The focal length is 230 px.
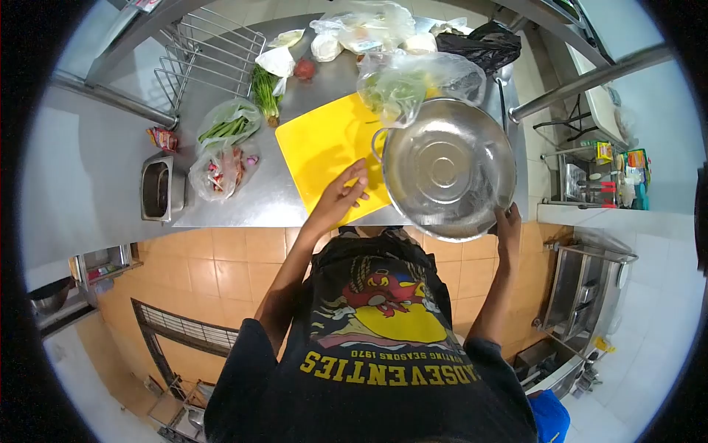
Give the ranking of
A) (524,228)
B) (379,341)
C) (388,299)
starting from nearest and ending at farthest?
1. (379,341)
2. (388,299)
3. (524,228)

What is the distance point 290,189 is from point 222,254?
1.207 m

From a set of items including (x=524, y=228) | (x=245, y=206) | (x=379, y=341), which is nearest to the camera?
(x=379, y=341)

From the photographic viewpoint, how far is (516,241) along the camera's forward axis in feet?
1.281

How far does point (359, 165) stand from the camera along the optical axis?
0.427 metres

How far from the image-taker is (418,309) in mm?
320

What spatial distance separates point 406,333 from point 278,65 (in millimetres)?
639

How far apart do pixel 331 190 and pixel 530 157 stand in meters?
1.853

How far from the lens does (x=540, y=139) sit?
1.463m

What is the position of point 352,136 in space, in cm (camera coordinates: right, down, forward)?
(-3.5, -20.5, 52.3)

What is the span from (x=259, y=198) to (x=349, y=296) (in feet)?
1.186

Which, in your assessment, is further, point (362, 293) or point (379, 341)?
point (362, 293)

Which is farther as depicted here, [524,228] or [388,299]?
[524,228]

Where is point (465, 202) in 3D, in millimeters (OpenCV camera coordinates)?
(242, -44, 519)

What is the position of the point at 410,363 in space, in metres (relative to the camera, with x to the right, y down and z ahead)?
(0.047, 0.155, 0.208)

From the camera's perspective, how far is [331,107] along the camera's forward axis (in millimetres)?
508

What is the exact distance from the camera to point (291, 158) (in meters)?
0.517

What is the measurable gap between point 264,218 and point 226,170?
163 millimetres

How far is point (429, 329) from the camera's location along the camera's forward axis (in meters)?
0.280

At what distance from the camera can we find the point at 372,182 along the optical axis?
0.531 meters

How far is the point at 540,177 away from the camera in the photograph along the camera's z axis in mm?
1495

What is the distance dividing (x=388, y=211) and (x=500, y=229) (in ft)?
0.894

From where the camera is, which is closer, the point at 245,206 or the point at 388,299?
the point at 388,299
